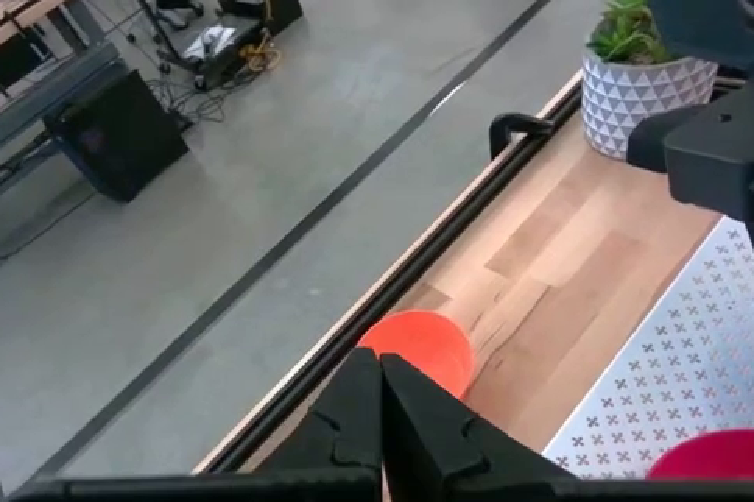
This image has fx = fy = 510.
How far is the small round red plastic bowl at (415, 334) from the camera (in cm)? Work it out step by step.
Actual size: about 10.5 cm
Edge pixels: (380, 319), (472, 368)
Size in the image = sqrt((472 - 380)^2 + (368 - 319)^2) = 104 px
Depth = focal length * actual size / size in the image = 510 * 10.5 / 104 = 51.5 cm
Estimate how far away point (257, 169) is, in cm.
239.9
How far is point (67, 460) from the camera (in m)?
1.704
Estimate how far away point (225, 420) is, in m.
1.590
